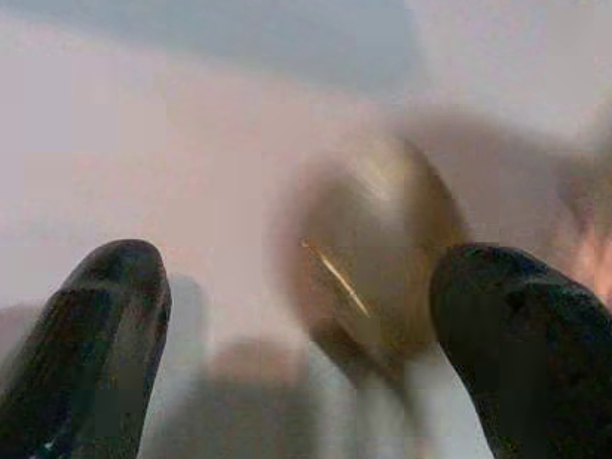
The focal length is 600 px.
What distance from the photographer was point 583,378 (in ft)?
0.23

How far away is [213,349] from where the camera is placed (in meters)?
0.13

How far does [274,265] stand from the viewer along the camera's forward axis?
0.15 metres

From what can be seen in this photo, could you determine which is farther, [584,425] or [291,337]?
[291,337]

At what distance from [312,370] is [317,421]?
0.01 meters

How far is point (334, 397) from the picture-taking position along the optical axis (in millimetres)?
130

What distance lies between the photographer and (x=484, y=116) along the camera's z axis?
0.745 ft

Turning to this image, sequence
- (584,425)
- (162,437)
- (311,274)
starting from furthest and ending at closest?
(311,274)
(162,437)
(584,425)

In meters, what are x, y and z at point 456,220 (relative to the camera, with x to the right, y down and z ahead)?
(0.044, -0.002, 0.180)

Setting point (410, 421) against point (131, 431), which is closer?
point (131, 431)

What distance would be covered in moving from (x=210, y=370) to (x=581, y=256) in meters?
0.12

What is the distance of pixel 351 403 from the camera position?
0.428 feet

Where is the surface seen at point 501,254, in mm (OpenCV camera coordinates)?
(29, 4, 93)

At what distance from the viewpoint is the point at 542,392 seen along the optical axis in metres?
0.07

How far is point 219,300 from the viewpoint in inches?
5.36

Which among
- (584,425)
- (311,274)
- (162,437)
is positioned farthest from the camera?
(311,274)

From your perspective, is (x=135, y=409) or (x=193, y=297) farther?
(x=193, y=297)

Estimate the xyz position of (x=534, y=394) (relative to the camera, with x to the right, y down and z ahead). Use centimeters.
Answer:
(2.8, 2.0, 7.6)

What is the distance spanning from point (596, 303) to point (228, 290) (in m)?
0.08

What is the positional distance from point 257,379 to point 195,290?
0.082 feet

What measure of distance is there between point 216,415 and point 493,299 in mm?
61

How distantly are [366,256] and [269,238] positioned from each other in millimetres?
25

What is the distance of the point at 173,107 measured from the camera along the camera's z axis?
17.7 cm
